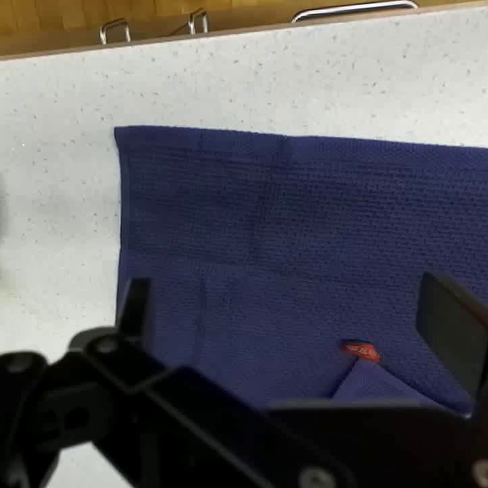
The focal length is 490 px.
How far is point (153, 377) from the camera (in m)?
0.098
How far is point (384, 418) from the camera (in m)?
0.088
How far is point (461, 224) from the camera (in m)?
0.368
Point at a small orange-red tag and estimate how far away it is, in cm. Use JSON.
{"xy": [362, 350], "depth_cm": 43.4}
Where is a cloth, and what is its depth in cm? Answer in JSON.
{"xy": [287, 231], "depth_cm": 39.3}
